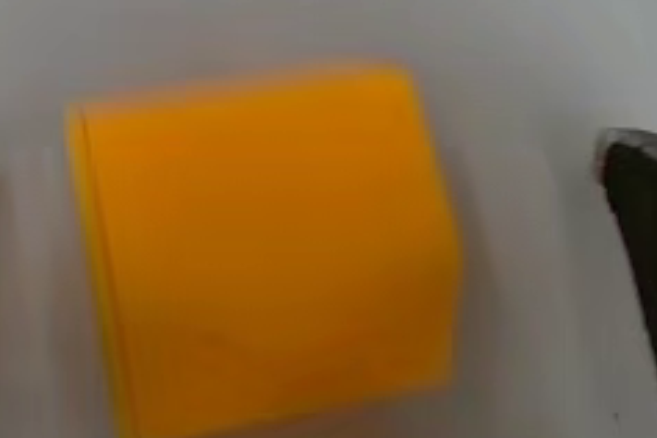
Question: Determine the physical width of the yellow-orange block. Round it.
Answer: 0.03 m.

